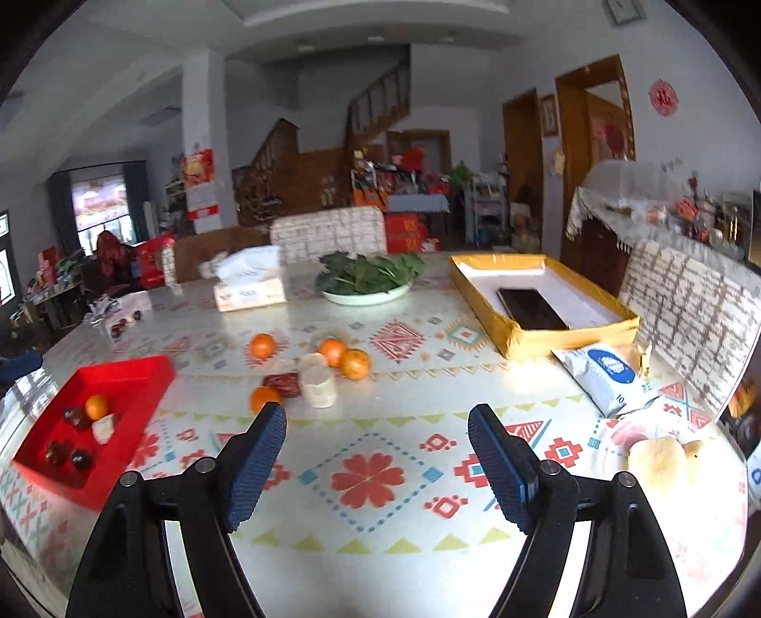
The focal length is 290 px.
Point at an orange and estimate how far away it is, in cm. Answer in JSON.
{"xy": [355, 361], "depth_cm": 29.9}
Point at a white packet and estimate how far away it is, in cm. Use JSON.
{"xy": [603, 374], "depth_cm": 22.8}
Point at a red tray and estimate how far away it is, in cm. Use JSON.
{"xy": [133, 387], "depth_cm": 31.1}
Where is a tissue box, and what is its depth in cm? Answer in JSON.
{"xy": [244, 293], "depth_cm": 50.8}
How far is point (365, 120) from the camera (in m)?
3.992
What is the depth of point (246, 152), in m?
4.397
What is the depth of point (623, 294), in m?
0.527
